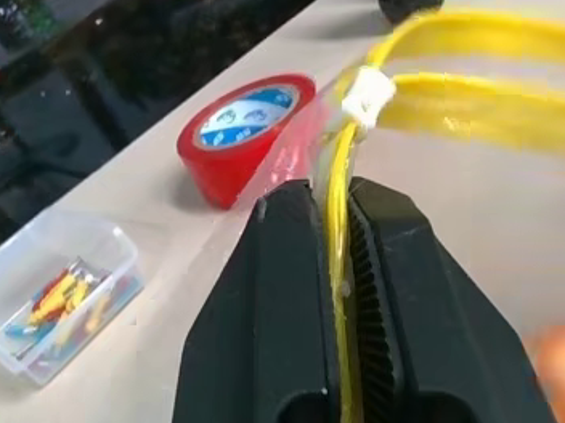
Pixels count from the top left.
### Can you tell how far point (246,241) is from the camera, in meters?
0.078 meters.

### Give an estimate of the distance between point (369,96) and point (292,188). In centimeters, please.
1.9 centimeters.

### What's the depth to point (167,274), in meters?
0.401 meters.

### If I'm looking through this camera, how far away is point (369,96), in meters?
0.092 meters.

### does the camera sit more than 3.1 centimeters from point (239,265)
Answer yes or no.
Yes.

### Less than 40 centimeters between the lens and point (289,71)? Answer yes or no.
No.

